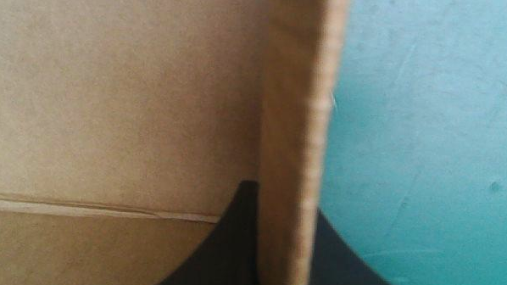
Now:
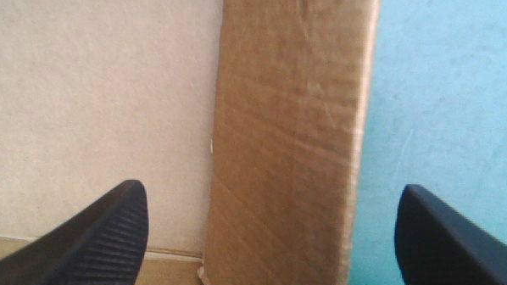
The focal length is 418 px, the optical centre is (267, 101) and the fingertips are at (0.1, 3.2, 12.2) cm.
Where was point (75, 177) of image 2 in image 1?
out of view
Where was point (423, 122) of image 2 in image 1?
[428, 35]
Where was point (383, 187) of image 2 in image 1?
[374, 119]
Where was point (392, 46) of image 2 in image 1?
out of view
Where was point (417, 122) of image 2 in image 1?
[420, 35]
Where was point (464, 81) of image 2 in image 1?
out of view
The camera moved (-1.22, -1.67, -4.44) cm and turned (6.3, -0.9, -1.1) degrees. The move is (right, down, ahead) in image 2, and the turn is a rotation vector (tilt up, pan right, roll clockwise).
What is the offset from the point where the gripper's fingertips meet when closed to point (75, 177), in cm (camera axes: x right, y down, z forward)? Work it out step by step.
Same point in image 1: out of view, so can't triangulate
Depth by eye: about 21.9 cm
Right of the camera = (x - centre x) * depth / focal length = (75 - 267) * 21.9 / 418 = -10.1 cm
Down from the camera = (y - centre y) * depth / focal length = (177 - 101) * 21.9 / 418 = 4.0 cm
From the fingertips = (right, down, depth) - fingertips = (-10.1, 4.0, 21.9) - (0.1, 3.2, 12.2) = (-10.2, 0.8, 9.7) cm
If I closed now, would that point be between the fingertips? no
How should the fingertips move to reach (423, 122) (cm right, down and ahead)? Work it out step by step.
Same point in image 1: (428, 35)
Lens distortion: small
With the camera's turn undone = (428, 35) rotated by (-6.3, 0.9, 1.1) degrees = (435, 84)
Parallax in y = 84 - 122 = -38 px
Pixels from centre = 84 - 101 = -17 px
Depth = (focal length * move down - pixels from centre * move ahead) / parallax = (418 * (-1.67) - (-17) * (-4.44)) / (-38) = (-698.06 - 75.48) / (-38) = -773.54 / (-38) = 20.4 cm
Right of the camera = (x - centre x) * depth / focal length = (423 - 267) * 20.4 / 418 = 7.6 cm
Down from the camera = (y - centre y) * depth / focal length = (122 - 101) * 20.4 / 418 = 1.0 cm
From the fingertips = (right, down, depth) - fingertips = (7.6, 1.0, 20.4) - (0.1, 3.2, 12.2) = (7.5, -2.2, 8.2) cm
If I closed now, would that point be between the fingertips? no
